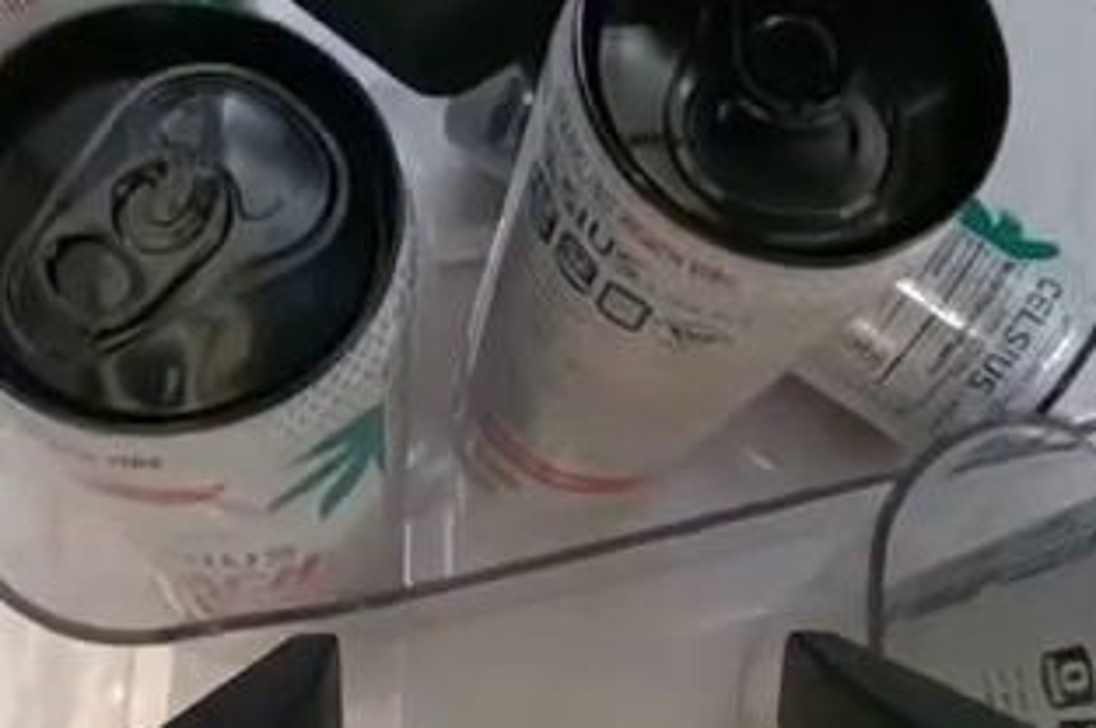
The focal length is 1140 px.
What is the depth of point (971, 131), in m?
0.139
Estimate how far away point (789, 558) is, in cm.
29.4
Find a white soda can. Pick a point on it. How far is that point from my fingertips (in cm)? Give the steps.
Where the fingertips would meet: at (572, 679), depth ≈ 10.9 cm
White soda can: at (772, 99), depth ≈ 14.1 cm
Forward = object depth − fingertip depth = 14.1 − 10.9 = 3.2 cm
Right of the fingertips ≈ 2.8 cm
Down from the fingertips ≈ -6.7 cm
Straight-line distance = √(forward² + right² + down²) = √(3.2² + 2.8² + (-6.7)²) = 7.9 cm
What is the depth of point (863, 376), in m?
0.277
